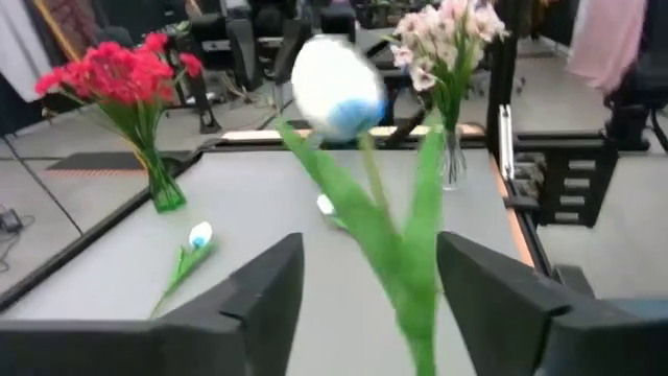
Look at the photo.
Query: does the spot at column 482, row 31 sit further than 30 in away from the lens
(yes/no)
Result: no
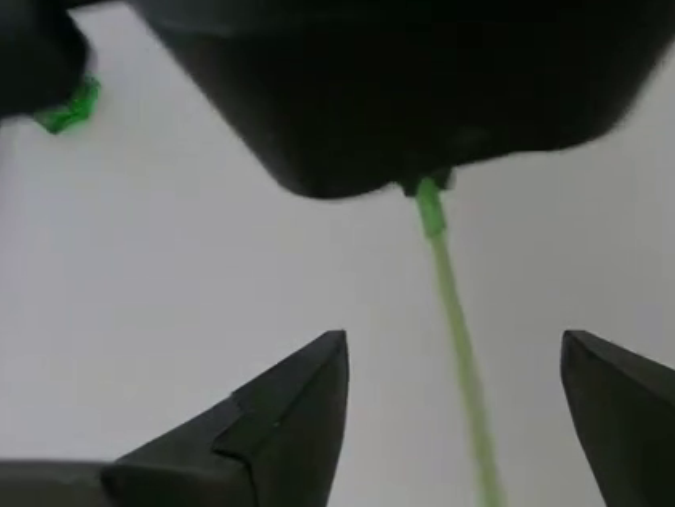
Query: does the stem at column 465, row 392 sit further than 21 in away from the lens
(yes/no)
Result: no
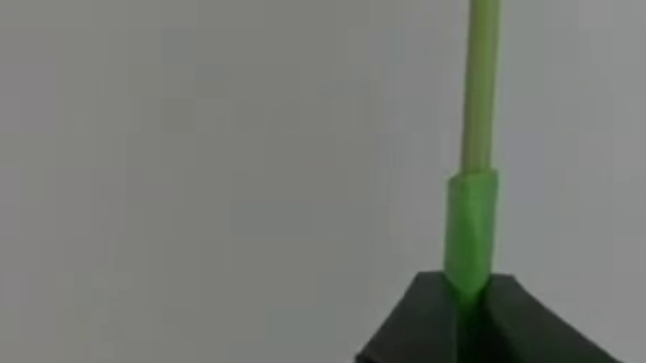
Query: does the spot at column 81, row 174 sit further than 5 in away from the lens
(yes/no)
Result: yes
